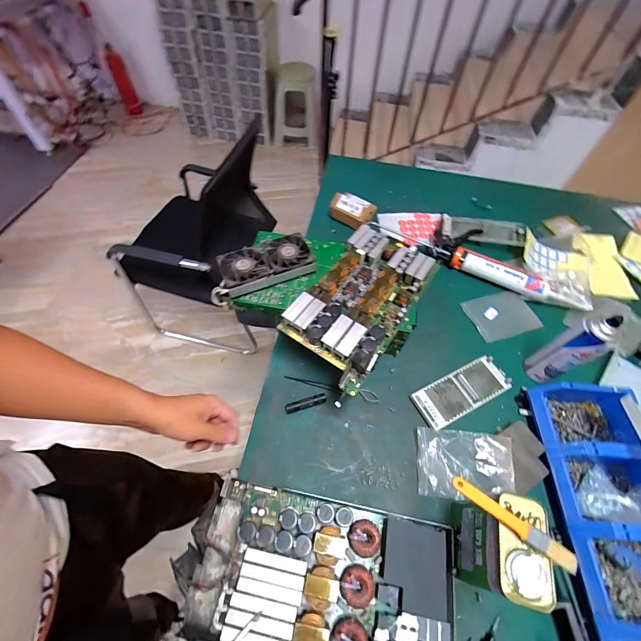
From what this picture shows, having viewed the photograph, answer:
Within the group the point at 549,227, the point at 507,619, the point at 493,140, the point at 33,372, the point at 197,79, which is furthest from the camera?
the point at 197,79

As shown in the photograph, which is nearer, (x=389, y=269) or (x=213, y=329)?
(x=389, y=269)

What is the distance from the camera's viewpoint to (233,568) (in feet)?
1.62

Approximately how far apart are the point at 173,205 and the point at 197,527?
1360 millimetres

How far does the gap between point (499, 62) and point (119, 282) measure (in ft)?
7.07

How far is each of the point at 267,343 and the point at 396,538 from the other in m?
1.11

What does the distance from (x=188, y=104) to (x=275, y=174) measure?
0.82m

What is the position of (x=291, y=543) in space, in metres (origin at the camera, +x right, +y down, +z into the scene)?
(-0.046, 0.357, 0.505)

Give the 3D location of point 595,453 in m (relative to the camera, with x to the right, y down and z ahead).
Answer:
(0.487, 0.236, 0.560)

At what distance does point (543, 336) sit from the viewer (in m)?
0.79

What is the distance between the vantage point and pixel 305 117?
2.37 meters

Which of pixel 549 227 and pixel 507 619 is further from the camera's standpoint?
pixel 549 227

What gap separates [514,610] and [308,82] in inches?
105.82

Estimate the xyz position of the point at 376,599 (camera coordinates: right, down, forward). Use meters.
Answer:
(0.087, 0.432, 0.488)

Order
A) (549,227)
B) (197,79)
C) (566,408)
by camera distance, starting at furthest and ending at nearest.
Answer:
(197,79) > (549,227) > (566,408)

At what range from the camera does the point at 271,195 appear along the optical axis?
2.23 m

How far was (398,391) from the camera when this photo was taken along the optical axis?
0.68 m

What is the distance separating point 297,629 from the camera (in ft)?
1.47

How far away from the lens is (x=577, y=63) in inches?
51.46

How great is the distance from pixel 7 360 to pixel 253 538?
41.9 centimetres

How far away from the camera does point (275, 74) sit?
2.21 m

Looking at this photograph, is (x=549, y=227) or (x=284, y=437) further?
(x=549, y=227)

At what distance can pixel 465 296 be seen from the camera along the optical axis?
828mm
